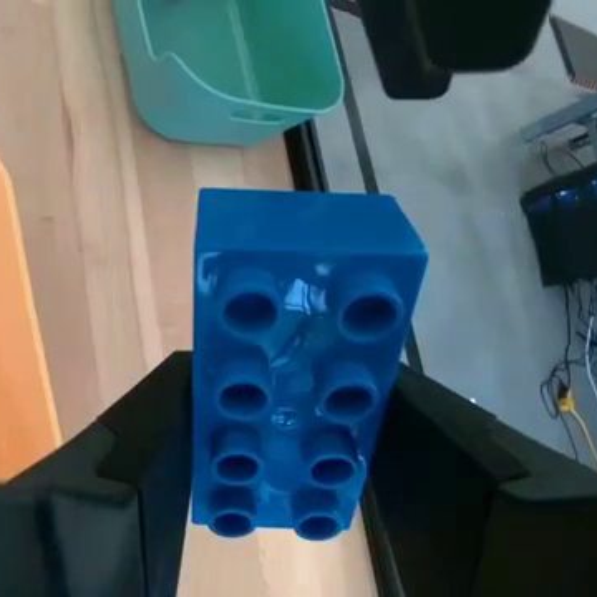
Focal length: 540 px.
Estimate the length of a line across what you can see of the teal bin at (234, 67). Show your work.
Real size ≈ 15.8 cm
Edges: (126, 72), (342, 72)
Size in the image = 342 - 126 = 216 px
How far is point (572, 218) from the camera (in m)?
2.569
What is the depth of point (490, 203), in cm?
249.9
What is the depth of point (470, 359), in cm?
211.4
